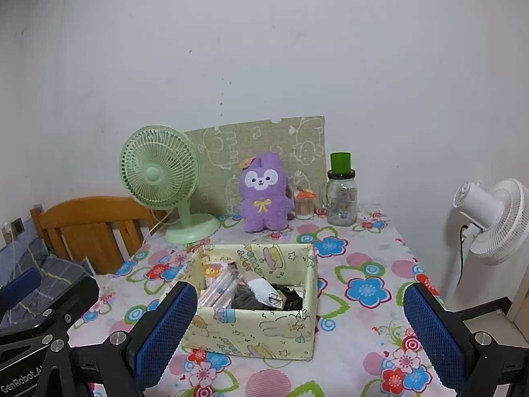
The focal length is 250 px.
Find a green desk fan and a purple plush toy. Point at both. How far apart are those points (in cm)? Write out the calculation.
Green desk fan: at (158, 161), depth ~ 50.2 cm
Purple plush toy: at (266, 207), depth ~ 64.4 cm
Difference in the image plane ~ 26.1 cm
Depth difference = 64.4 - 50.2 = 14.2 cm
Distance = sqrt(difference in the image plane**2 + depth difference**2) = sqrt(26.1**2 + 14.2**2) = 29.7 cm
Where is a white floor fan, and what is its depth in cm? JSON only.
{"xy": [501, 214], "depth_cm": 57.3}
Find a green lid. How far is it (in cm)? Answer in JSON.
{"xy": [341, 161], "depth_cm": 59.8}
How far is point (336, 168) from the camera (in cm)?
61.0
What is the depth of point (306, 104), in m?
0.671
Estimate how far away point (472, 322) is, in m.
1.041
